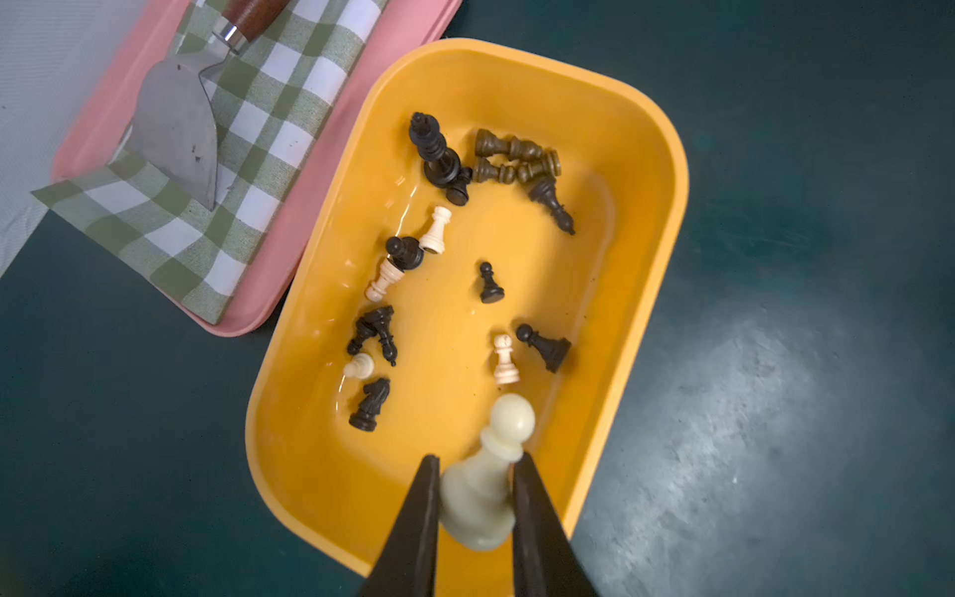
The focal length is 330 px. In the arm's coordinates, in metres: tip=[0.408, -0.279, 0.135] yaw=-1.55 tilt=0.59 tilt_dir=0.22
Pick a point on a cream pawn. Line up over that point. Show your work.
Cream pawn: pixel (478, 496)
Where the gripper would land: (473, 479)
Offset right in the image ≈ 0.002 m
Offset up in the image ≈ 0.000 m
Image right, in the arm's axes = (cos(yaw), sin(yaw)) = (cos(-1.55), sin(-1.55)) = (0.021, -1.000)
Image up, in the arm's axes = (-sin(yaw), cos(yaw)) = (1.000, 0.021)
Move = offset right × image right + offset up × image up = 0.002 × (0.021, -1.000) + 0.000 × (1.000, 0.021) = (0.000, -0.002) m
Target = tip + move = (0.408, -0.279) + (0.000, -0.002) = (0.408, -0.281) m
Distance to move = √(0.000² + (-0.002)²) = 0.002 m
Lined up before moving (within 0.02 m)? 0.002 < 0.02, so yes
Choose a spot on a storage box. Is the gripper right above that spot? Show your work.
Storage box: pixel (666, 155)
Where the gripper would land: (473, 479)
Offset right in the image ≈ 0.082 m
Offset up in the image ≈ 0.113 m
Image right, in the arm's axes = (cos(yaw), sin(yaw)) = (cos(-1.55), sin(-1.55)) = (0.021, -1.000)
Image up, in the arm's axes = (-sin(yaw), cos(yaw)) = (1.000, 0.021)
Move = offset right × image right + offset up × image up = 0.082 × (0.021, -1.000) + 0.113 × (1.000, 0.021) = (0.115, -0.080) m
Target = tip + move = (0.408, -0.279) + (0.115, -0.080) = (0.523, -0.359) m
Distance to move = √(0.115² + (-0.080)²) = 0.140 m
Lined up (within 0.02 m)? 0.140 ≥ 0.02, so no
